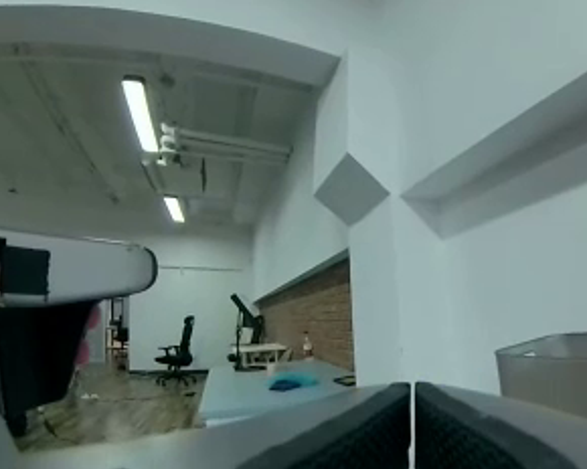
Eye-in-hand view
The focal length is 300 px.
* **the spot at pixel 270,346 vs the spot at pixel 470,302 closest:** spot at pixel 470,302
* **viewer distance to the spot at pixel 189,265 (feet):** 20.1
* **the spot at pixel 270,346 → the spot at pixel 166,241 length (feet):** 11.6
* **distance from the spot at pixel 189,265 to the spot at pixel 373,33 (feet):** 18.4
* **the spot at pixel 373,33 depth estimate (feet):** 4.1
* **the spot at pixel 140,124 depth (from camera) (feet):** 9.7
